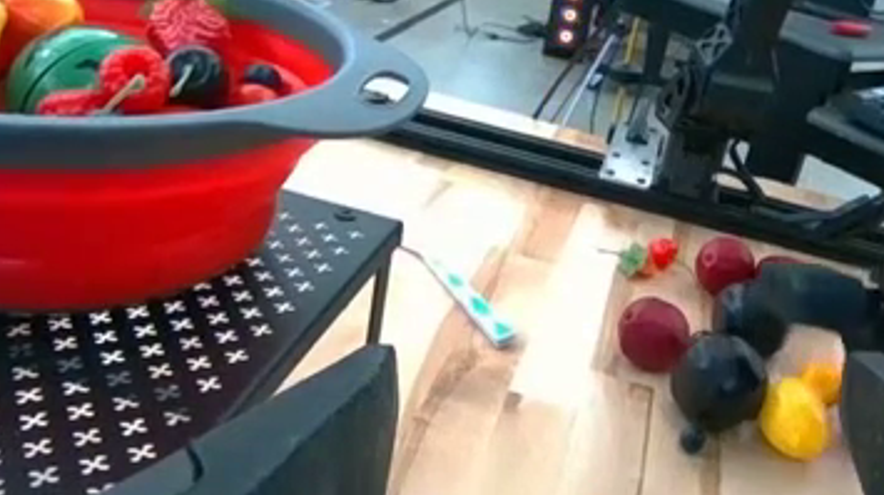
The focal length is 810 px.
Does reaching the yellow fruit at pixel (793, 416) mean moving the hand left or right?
Right

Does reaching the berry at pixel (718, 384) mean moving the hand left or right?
Right

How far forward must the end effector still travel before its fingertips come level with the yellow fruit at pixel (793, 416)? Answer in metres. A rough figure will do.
About 0.32 metres

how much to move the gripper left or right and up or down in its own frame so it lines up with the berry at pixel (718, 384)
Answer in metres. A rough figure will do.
Right by 0.09 metres / down by 0.19 metres

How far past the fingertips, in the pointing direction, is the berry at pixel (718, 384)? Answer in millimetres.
About 323 millimetres

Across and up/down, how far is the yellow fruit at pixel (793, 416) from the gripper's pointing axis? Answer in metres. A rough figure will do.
Right by 0.13 metres / down by 0.20 metres

